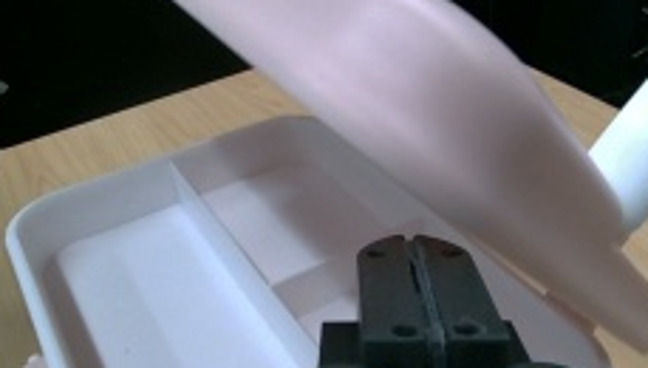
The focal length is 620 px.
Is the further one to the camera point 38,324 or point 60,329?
point 60,329

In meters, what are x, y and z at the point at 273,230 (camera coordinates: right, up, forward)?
(-0.024, -0.023, 0.293)

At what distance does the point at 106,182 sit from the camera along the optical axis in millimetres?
291

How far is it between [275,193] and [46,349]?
0.14 m

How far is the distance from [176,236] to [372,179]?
9.6cm

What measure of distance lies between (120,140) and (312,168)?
1.008 feet

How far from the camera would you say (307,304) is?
0.24m

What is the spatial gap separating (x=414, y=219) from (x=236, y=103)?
383 mm

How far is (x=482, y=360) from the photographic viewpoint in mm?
76

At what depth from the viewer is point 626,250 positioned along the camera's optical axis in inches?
16.23

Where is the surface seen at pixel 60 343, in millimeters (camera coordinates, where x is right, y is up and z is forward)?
(-93, -57, 218)

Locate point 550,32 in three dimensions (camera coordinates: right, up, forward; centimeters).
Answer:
(66.0, 43.7, 179.6)

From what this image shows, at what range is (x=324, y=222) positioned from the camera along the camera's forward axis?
295 millimetres

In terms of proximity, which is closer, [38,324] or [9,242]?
[38,324]

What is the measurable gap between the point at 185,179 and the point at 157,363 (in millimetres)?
93

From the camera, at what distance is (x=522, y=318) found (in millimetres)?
221

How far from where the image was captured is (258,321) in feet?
0.80

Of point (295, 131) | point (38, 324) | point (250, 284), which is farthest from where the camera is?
point (295, 131)

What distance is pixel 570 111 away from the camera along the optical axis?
567mm

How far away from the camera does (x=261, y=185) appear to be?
32.1 centimetres

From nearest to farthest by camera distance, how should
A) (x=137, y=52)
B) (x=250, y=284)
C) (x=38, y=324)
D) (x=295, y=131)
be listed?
(x=38, y=324) < (x=250, y=284) < (x=295, y=131) < (x=137, y=52)

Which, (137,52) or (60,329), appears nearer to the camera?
(60,329)

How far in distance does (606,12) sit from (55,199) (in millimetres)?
1692
